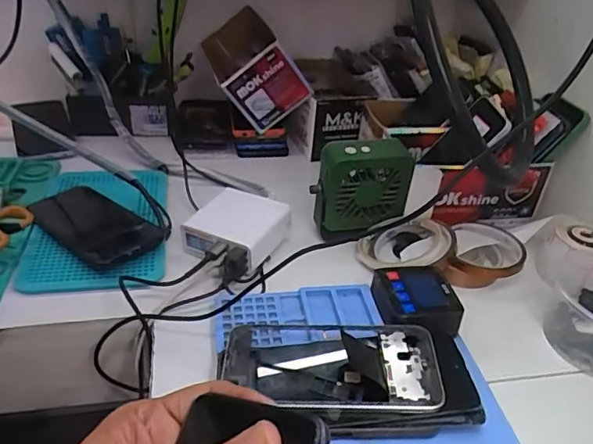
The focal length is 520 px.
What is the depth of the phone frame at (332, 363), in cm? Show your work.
Endpoints: (218, 367), (440, 370)
Real size ≈ 17.5 cm
Size in pixels = √((440 - 218)² + (370 - 367)²) = 222 px
Distance = focal length · real size / size in pixels = 520 · 17.5 / 222 = 41.0 cm
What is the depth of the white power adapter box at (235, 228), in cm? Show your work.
Endpoints: (193, 214), (281, 243)
Real size ≈ 10.0 cm
Size in pixels = √((281 - 193)² + (243 - 214)²) = 93 px
Distance = focal length · real size / size in pixels = 520 · 10.0 / 93 = 55.9 cm
